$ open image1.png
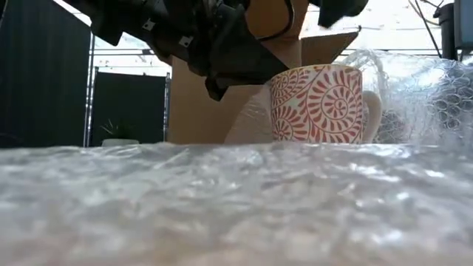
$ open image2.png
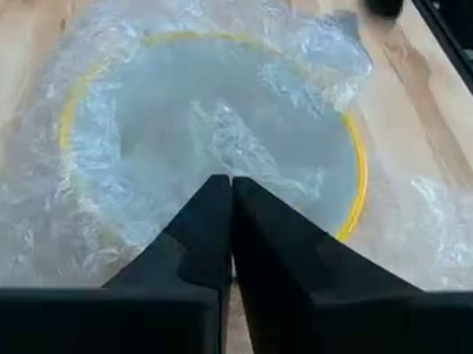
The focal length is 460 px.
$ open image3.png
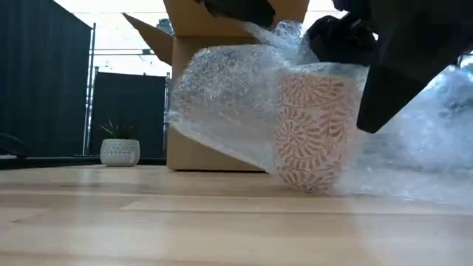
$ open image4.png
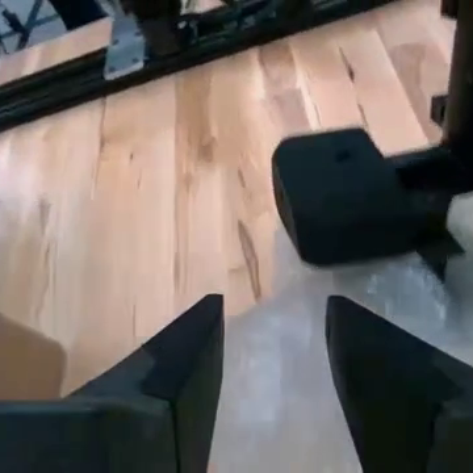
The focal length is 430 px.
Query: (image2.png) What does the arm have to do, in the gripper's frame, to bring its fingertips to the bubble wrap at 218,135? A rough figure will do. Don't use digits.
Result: left by zero centimetres; up by one centimetre; forward by two centimetres
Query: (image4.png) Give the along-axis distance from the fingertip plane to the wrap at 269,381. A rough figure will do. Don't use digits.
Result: thirteen centimetres
